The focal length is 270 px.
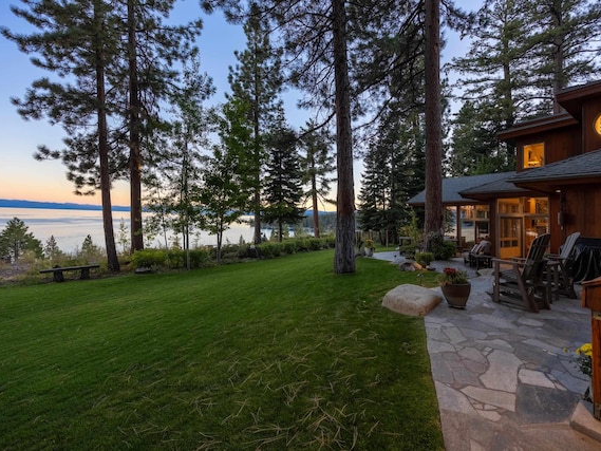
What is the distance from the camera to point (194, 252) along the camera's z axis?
11.0 metres

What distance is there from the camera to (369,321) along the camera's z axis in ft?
12.1

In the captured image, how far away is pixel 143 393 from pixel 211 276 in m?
6.52

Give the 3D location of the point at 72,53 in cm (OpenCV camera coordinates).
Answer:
(-756, -573, 939)

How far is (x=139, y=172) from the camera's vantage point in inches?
424

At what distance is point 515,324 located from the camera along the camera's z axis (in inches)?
132

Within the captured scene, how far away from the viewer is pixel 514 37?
14.2 m

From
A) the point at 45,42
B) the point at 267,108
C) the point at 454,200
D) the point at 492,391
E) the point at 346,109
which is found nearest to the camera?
the point at 492,391

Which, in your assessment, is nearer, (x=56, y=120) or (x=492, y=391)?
(x=492, y=391)

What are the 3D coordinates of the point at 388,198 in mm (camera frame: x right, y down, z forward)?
(6742, -2089, 20171)

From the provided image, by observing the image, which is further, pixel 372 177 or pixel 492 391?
pixel 372 177

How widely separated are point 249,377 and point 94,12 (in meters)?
12.2

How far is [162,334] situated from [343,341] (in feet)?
8.39

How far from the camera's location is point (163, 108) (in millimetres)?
11074

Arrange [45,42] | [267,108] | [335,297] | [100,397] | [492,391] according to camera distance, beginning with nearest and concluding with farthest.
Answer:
[492,391]
[100,397]
[335,297]
[45,42]
[267,108]

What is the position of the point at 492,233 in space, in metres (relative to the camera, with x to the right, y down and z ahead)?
(6.87, 0.30, 9.22)

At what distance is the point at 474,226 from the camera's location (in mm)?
12570

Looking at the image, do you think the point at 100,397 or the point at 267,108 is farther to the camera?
the point at 267,108

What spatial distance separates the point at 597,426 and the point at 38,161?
13.5 metres

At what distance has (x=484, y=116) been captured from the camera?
17175 mm

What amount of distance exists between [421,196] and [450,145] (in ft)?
45.2

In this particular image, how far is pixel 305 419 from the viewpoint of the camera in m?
1.93

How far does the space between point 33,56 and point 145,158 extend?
404 cm
